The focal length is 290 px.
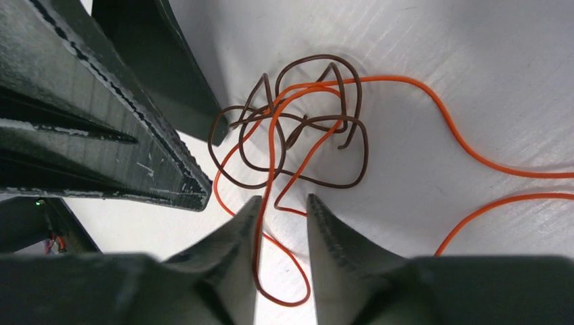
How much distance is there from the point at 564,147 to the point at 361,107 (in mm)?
68

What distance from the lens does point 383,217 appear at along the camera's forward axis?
5.25 inches

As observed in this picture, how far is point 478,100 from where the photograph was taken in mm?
101

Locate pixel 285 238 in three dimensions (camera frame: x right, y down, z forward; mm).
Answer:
(0, 44, 169)

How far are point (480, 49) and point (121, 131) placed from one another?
11.9 centimetres

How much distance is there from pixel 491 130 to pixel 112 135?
126 millimetres

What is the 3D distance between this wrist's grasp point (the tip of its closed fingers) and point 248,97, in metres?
0.055

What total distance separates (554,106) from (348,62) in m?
0.070

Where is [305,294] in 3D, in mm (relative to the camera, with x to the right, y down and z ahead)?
(12, 79, 174)

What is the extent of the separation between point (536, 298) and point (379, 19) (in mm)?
106

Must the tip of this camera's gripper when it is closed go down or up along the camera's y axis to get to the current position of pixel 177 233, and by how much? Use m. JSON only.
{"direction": "down", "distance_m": 0.038}

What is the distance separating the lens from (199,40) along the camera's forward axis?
0.158 metres

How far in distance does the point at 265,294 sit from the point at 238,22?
0.532 ft

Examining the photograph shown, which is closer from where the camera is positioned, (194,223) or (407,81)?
(407,81)

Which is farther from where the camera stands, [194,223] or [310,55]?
[194,223]

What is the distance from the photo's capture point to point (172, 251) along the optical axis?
241 mm

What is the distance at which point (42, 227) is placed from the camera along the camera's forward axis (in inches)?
13.85

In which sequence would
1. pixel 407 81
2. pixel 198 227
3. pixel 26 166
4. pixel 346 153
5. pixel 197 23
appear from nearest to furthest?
1. pixel 26 166
2. pixel 407 81
3. pixel 346 153
4. pixel 197 23
5. pixel 198 227

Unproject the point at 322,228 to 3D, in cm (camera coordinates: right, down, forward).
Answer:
(1.2, 2.2, 9.6)

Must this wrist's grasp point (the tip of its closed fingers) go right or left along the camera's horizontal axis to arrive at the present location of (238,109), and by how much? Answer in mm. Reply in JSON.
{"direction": "left", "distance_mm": 24}

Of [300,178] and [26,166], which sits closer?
[26,166]

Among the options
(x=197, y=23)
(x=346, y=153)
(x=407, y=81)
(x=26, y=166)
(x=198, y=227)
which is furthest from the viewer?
(x=198, y=227)

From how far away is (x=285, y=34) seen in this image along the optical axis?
0.131m

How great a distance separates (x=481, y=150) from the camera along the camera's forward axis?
10.5 centimetres

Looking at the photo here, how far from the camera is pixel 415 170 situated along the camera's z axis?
120mm

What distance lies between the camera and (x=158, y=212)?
234 millimetres

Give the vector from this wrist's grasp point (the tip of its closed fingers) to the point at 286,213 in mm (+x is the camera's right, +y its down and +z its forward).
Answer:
(2, 11, 14)
